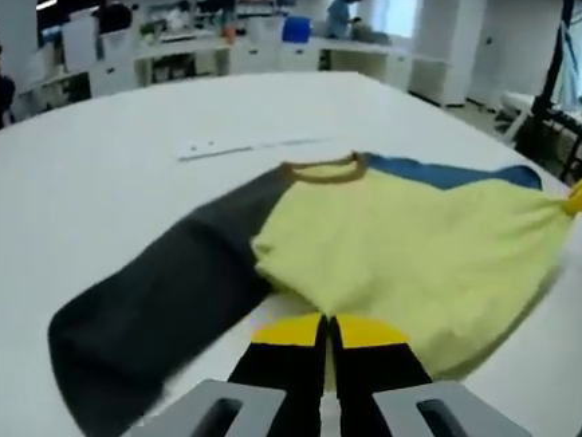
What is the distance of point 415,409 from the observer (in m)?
0.049

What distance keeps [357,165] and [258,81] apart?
2.113 ft

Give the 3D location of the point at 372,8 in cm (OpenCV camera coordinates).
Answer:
(141.7, -394.0, 412.2)

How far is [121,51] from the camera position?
161.0 cm

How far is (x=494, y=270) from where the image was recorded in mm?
209

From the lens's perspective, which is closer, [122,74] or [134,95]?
[134,95]

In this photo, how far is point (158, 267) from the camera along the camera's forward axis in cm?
25.4

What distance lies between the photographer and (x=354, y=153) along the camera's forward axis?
446 mm

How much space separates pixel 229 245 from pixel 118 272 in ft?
0.397

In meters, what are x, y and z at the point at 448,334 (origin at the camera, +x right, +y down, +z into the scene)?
(0.105, 0.083, 0.163)

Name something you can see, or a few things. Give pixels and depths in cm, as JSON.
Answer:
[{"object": "brown collar", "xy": [358, 161], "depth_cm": 42.7}, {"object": "large white round worktop", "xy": [87, 188], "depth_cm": 36.0}, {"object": "dark grey sleeve", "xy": [149, 310], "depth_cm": 21.4}, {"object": "thin pale strip", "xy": [248, 146], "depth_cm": 46.6}]

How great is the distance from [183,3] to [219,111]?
5.380 meters

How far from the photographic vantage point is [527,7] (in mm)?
2079

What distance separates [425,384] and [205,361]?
17.7cm

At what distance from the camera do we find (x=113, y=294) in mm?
220

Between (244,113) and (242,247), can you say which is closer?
(242,247)

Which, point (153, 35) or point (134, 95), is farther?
point (153, 35)

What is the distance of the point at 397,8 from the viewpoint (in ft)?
11.985
